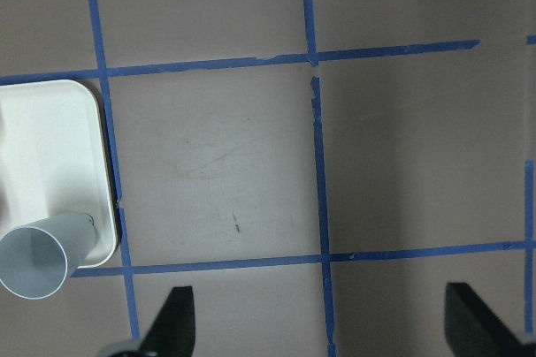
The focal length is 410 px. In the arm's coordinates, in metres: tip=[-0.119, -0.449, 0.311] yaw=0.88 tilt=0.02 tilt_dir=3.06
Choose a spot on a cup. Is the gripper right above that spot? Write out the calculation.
Cup: at (42, 251)
Spot straight below the gripper: (301, 169)
Offset right in the picture ≈ -0.294 m
Offset up in the picture ≈ -0.085 m
Picture right, in the arm's axes = (cos(yaw), sin(yaw)) = (cos(0.88), sin(0.88)) = (0.637, 0.771)
Picture up, in the arm's axes = (-sin(yaw), cos(yaw)) = (-0.771, 0.637)
Move = offset right × picture right + offset up × picture up = -0.294 × (0.637, 0.771) + (-0.085) × (-0.771, 0.637) = (-0.122, -0.281) m
New position = tip + move = (-0.119, -0.449) + (-0.122, -0.281) = (-0.241, -0.730) m
Length of the move = √((-0.122)² + (-0.281)²) = 0.306 m
Lined up (within 0.02 m)? 0.306 ≥ 0.02, so no
